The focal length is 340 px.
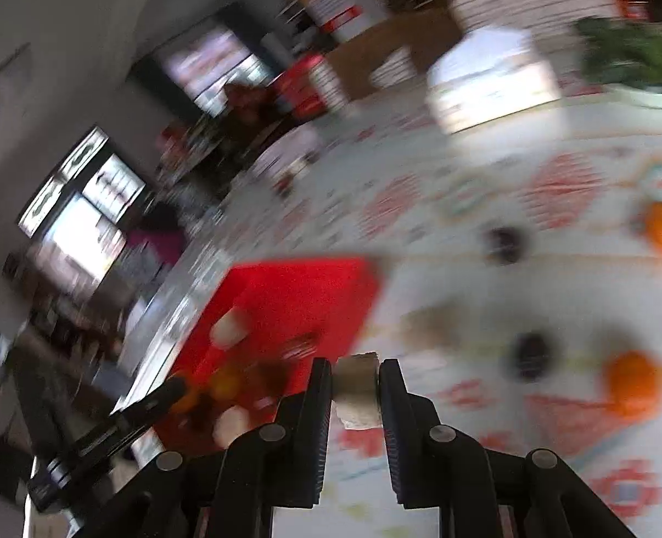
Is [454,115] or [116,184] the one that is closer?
[454,115]

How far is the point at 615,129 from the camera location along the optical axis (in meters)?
0.206

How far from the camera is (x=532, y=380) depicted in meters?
0.152

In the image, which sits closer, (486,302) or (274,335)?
(486,302)

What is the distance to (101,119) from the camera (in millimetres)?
4036

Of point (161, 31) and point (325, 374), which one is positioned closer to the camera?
point (325, 374)

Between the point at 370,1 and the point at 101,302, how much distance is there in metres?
4.729

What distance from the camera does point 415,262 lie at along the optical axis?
0.274 metres

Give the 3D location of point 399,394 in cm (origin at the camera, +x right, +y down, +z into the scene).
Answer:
(2.0, 3.7, 9.4)

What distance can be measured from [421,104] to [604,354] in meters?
0.482

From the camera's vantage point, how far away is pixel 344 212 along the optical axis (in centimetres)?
40.9

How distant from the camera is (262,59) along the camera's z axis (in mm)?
5479

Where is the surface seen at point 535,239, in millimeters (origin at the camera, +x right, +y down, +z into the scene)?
(144, -22, 207)

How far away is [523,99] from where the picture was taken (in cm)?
29.4

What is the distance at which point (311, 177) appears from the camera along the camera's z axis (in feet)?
1.878

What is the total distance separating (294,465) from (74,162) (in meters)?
5.712

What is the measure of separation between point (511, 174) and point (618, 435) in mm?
233
